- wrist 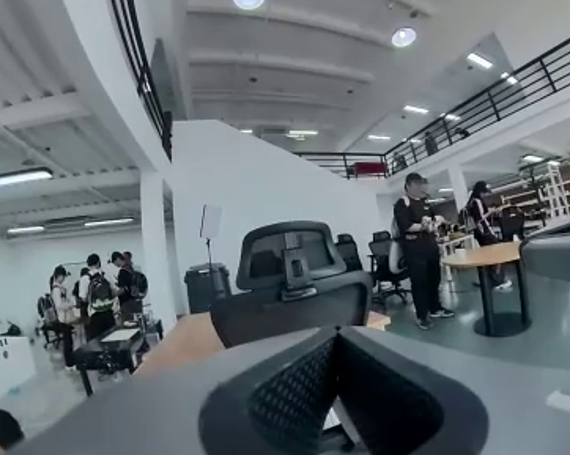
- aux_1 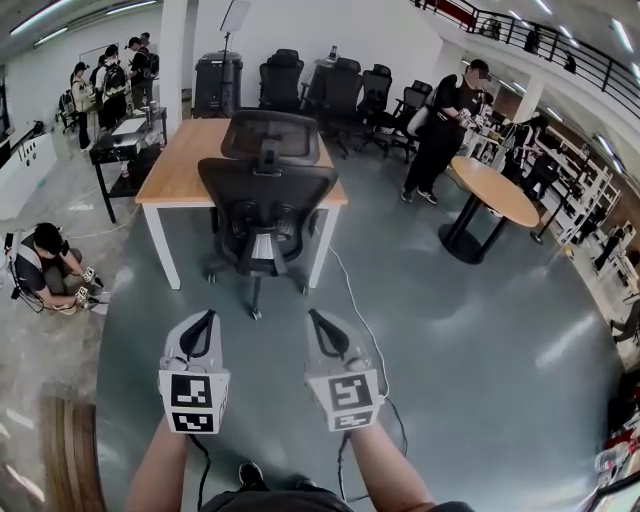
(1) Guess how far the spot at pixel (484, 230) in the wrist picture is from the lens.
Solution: Around 8.9 feet.
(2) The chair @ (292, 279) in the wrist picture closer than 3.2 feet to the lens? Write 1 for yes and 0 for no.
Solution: 1
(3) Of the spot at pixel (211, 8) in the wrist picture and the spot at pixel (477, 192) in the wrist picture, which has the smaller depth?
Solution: Pretty sure it's the spot at pixel (477, 192) in the wrist picture.
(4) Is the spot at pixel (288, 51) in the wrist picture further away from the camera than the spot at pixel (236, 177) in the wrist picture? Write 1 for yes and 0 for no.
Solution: 1
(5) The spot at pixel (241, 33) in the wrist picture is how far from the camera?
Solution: Looks like 14.6 feet.
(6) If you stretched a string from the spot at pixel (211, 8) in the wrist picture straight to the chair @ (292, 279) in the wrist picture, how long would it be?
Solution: Approximately 18.4 feet.
